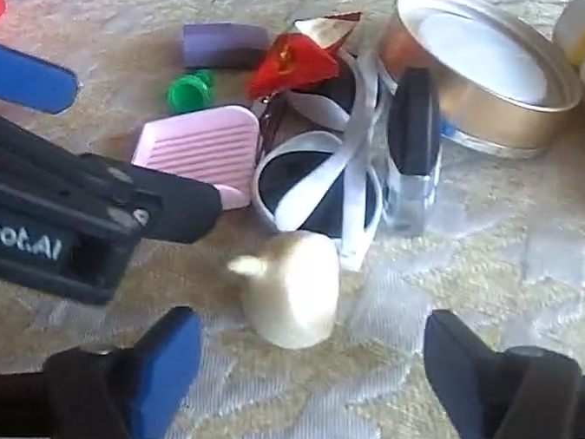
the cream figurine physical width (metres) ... 0.027
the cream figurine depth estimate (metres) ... 0.160
